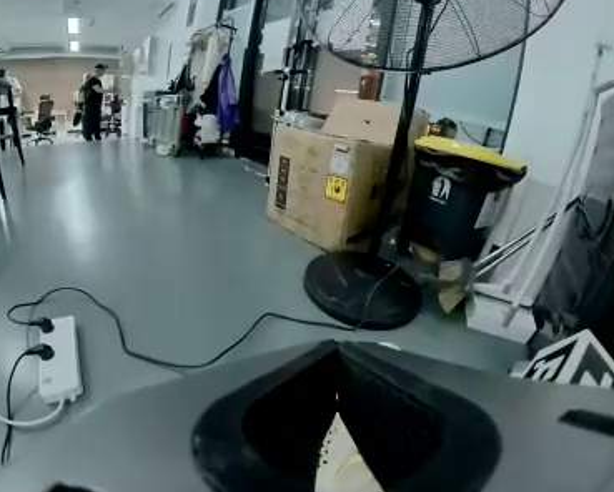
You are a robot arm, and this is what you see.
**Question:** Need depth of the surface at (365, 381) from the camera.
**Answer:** Approx. 9.3 centimetres

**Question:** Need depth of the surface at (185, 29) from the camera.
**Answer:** Approx. 287.5 centimetres

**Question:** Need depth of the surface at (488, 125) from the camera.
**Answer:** Approx. 116.8 centimetres

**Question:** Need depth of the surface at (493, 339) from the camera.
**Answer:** Approx. 67.9 centimetres

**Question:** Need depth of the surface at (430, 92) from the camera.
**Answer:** Approx. 134.7 centimetres

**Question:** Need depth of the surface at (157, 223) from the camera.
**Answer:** Approx. 110.5 centimetres

